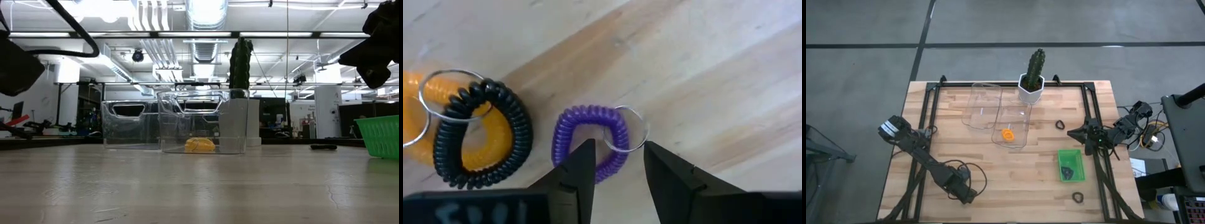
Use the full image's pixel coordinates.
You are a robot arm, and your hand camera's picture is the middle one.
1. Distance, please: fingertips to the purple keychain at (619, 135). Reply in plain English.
Straight-line range from the fingertips to the purple keychain at (619, 135): 1.1 centimetres.
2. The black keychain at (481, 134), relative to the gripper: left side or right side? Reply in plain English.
To line up with the black keychain at (481, 134), the gripper must shift left.
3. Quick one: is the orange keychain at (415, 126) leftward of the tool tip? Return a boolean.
true
